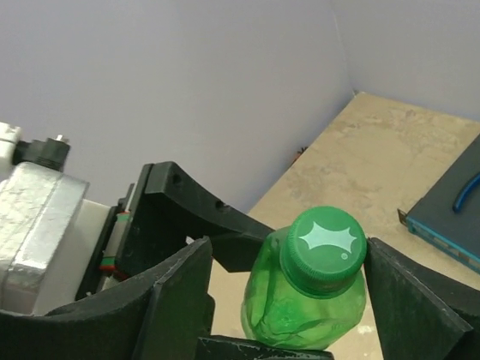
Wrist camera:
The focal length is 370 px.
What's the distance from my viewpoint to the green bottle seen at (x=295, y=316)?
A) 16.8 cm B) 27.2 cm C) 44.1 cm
A)
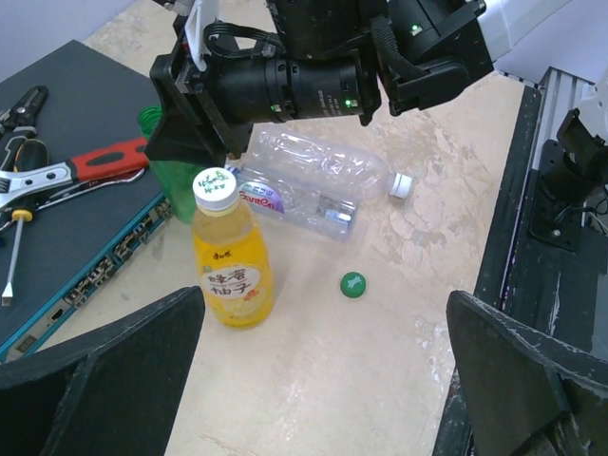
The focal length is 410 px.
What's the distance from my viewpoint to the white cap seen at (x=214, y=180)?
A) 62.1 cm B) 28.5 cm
B)
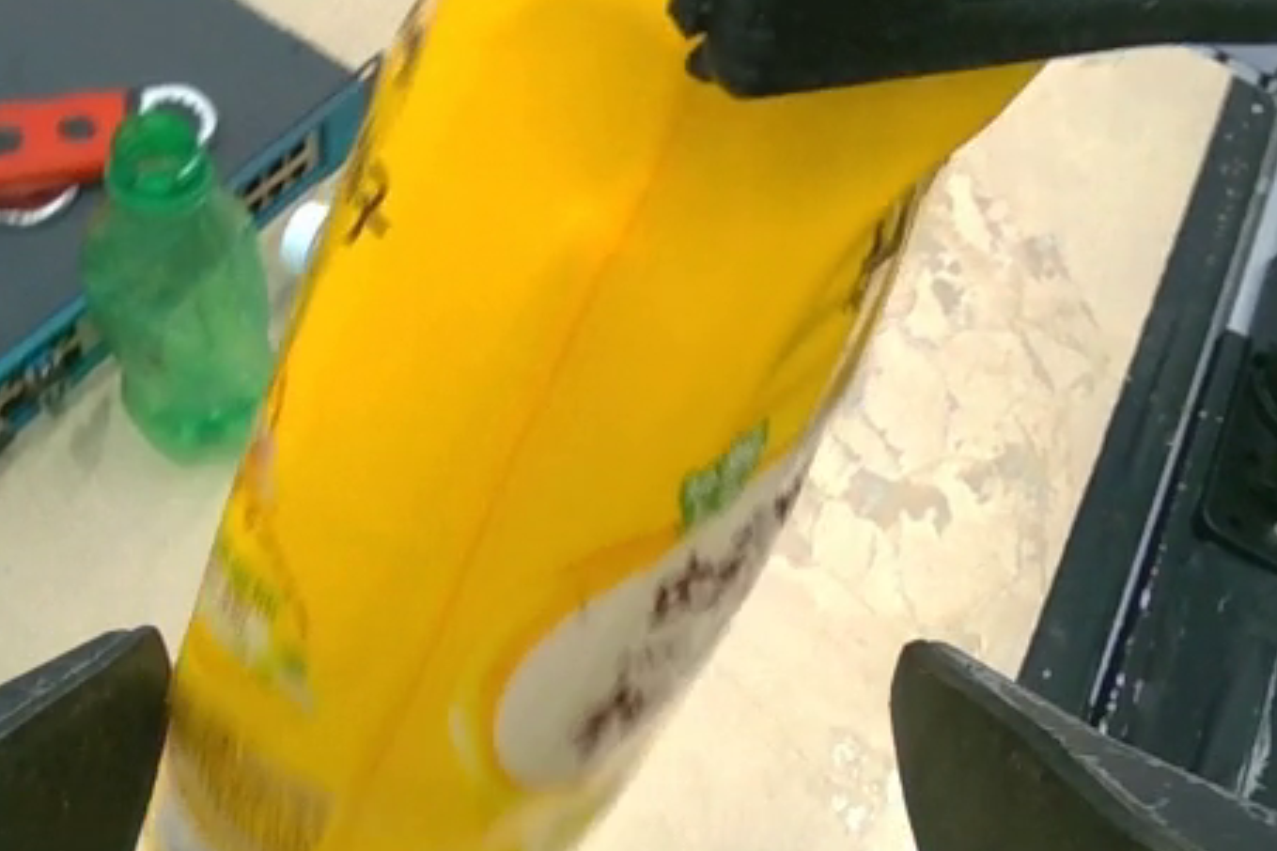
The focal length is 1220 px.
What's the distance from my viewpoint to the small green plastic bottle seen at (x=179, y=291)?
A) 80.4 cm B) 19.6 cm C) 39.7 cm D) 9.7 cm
C)
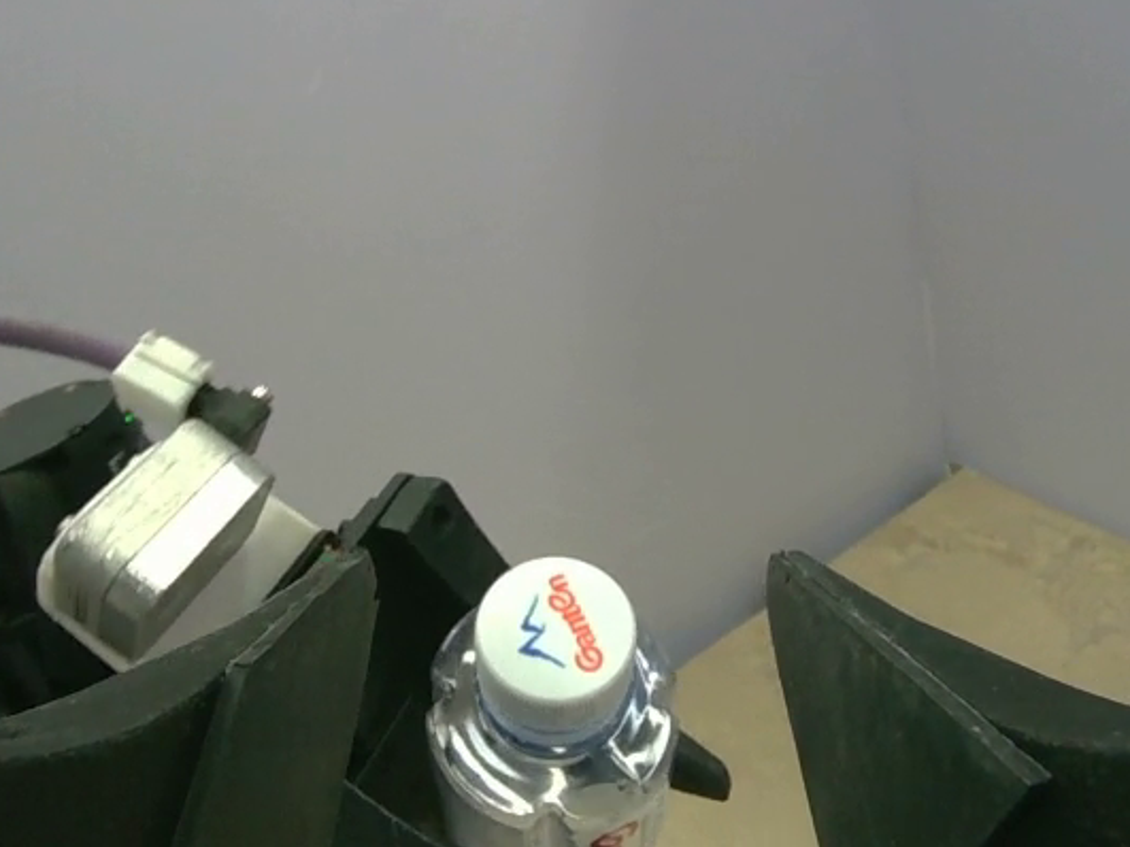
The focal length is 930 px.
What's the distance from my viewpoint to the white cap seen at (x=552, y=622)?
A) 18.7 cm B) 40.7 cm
A)
